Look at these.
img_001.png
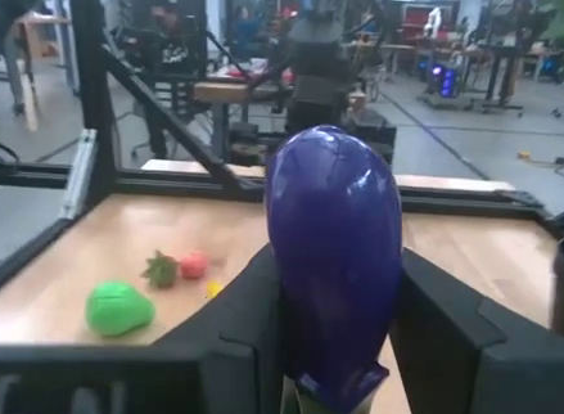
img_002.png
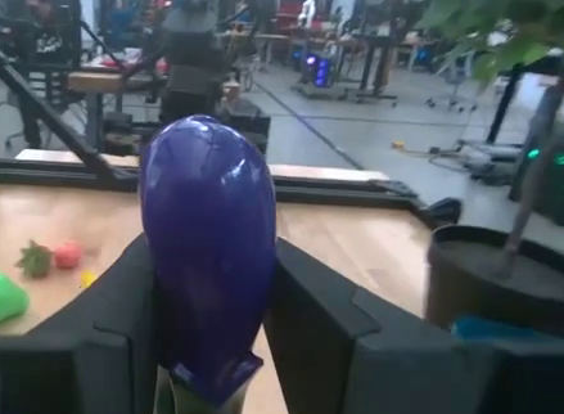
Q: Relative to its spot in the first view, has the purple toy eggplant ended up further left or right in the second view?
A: left
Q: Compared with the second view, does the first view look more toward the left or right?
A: left
